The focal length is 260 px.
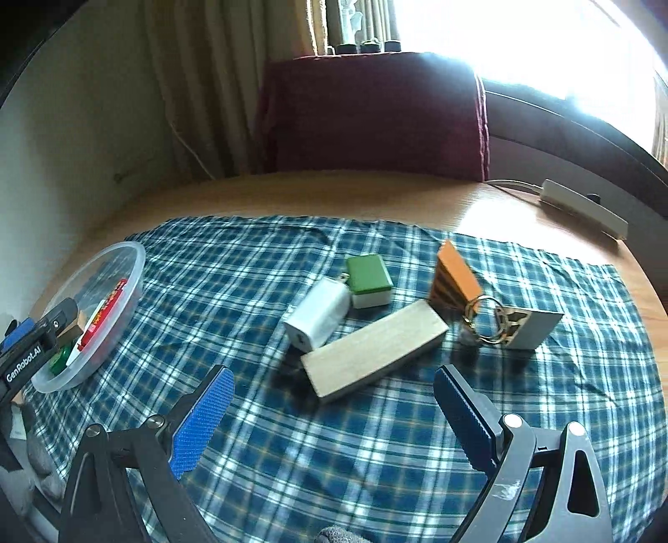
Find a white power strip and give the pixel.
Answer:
[585,208]

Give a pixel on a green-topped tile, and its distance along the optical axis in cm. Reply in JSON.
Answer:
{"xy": [370, 280], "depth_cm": 18.5}

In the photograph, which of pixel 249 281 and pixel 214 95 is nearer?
pixel 249 281

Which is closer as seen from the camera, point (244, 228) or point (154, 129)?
point (244, 228)

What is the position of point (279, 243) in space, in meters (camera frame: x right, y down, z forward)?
(-0.059, -0.051, 0.260)

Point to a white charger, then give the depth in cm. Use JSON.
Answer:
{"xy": [319, 313], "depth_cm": 15.3}

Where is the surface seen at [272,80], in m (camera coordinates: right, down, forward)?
(-0.136, -0.452, 0.396)

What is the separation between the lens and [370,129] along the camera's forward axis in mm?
388

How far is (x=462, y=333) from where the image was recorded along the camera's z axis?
0.15 metres

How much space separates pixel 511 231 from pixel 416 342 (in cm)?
22.1

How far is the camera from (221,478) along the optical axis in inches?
4.26

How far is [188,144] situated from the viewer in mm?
570

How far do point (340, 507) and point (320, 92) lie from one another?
1.845 ft

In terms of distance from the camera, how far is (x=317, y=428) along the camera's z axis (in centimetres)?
13.1

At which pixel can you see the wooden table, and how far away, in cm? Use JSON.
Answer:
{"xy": [292, 192], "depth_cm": 35.3}

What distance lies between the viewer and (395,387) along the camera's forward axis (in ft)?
0.48

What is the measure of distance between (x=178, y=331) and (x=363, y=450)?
0.563ft

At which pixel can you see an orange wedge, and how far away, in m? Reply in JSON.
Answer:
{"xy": [454, 280], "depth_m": 0.166}

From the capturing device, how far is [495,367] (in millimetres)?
142

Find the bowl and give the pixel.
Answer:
[96,309]

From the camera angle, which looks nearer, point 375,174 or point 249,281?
point 249,281

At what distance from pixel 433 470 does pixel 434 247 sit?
194 mm

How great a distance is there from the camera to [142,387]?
15.0 centimetres
